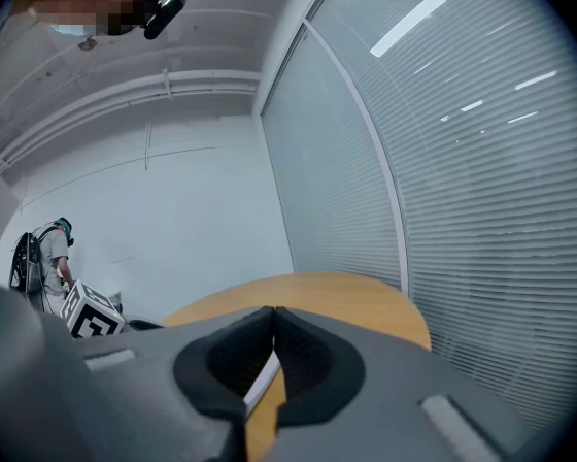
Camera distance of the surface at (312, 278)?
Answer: 839mm.
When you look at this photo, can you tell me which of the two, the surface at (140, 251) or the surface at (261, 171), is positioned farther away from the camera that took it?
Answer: The surface at (261, 171).
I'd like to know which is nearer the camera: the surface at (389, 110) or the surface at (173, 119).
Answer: The surface at (389, 110).
